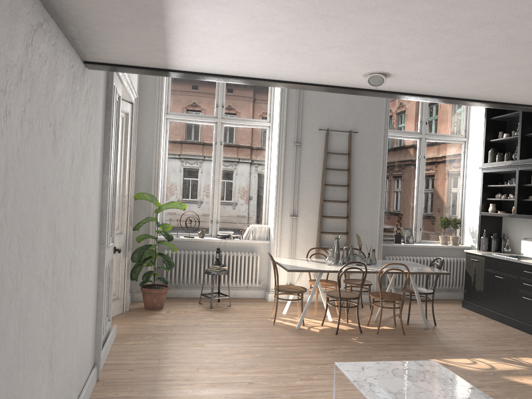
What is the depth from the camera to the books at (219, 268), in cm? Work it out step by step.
Edge pixels: (209, 267), (227, 268)
Real size parallel to the image plane ≈ 27.6 cm
Size in pixels = √((227 − 209)² + (268 − 267)²) = 18 px
Focal length ≈ 460 px
Depth = focal length × real size ÷ size in pixels = 460 × 27.6 ÷ 18 = 705.3 cm
